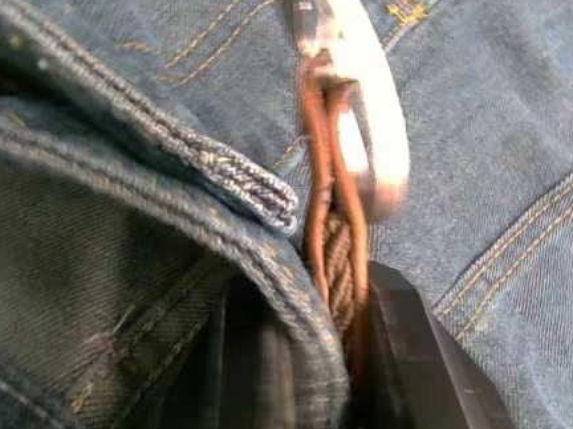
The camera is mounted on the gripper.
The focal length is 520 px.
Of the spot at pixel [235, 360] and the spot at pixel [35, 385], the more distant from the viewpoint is the spot at pixel [35, 385].
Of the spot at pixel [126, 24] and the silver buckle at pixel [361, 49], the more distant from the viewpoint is the spot at pixel [126, 24].
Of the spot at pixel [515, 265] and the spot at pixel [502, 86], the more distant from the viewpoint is the spot at pixel [502, 86].
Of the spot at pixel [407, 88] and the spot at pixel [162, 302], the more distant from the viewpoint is the spot at pixel [407, 88].
